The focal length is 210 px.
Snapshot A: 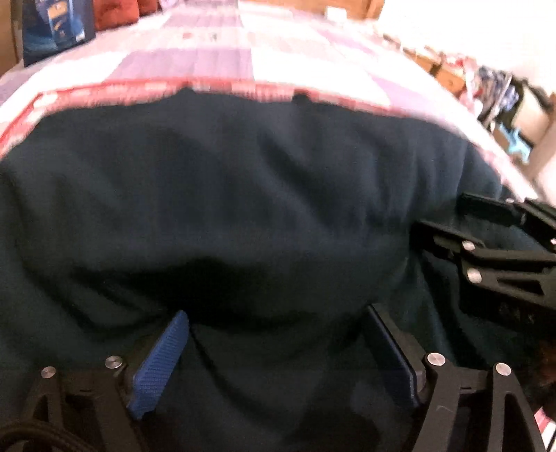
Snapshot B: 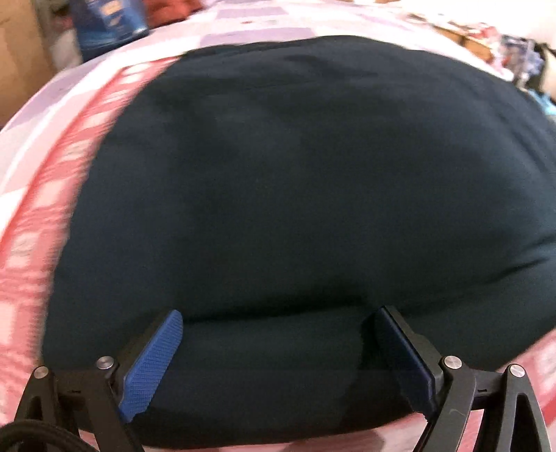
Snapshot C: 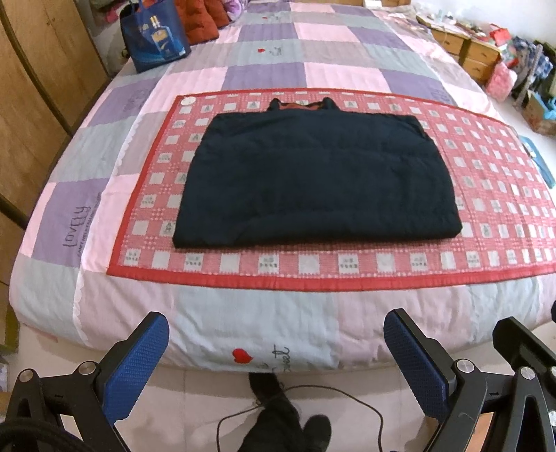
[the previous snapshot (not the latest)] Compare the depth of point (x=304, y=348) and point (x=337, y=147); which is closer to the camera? Point (x=304, y=348)
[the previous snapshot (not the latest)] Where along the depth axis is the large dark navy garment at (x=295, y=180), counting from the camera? 13.1 cm
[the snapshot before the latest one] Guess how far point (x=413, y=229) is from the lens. 11.6 cm
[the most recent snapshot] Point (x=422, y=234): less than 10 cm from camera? No
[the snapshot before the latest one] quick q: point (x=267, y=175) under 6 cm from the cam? No
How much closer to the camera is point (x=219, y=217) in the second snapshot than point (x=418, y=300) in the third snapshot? 20.6 cm
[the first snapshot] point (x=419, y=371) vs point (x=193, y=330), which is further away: Point (x=193, y=330)
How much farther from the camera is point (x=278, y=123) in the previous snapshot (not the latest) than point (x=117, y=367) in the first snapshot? 9.0 cm
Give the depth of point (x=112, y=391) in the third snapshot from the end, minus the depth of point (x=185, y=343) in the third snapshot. -30.7 cm
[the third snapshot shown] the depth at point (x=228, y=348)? 34.9 cm
